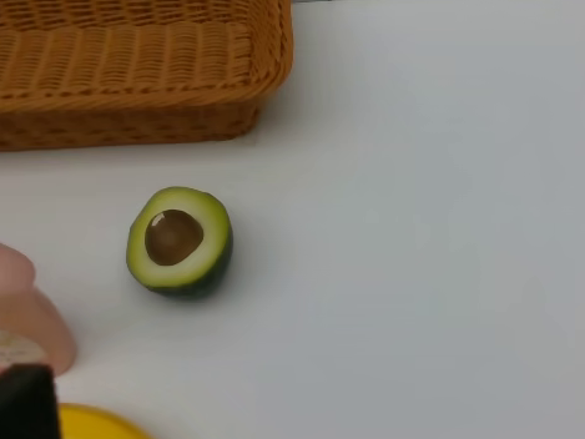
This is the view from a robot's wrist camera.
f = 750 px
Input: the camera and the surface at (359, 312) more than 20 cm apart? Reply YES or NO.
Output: YES
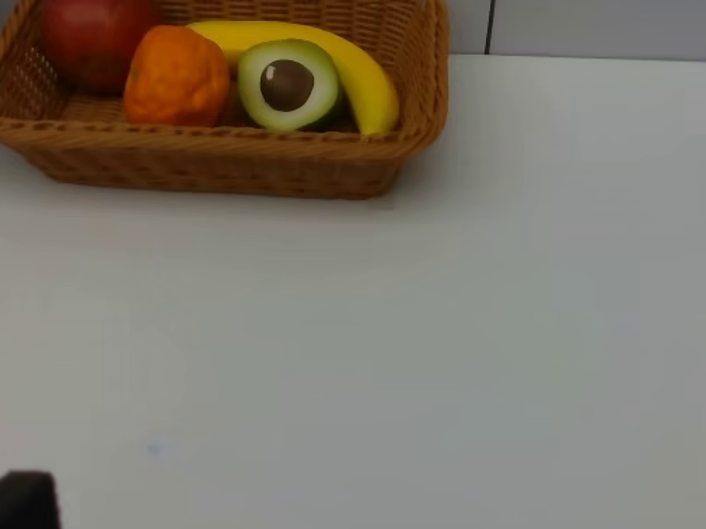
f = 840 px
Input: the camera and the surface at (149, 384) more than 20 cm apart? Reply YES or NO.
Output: YES
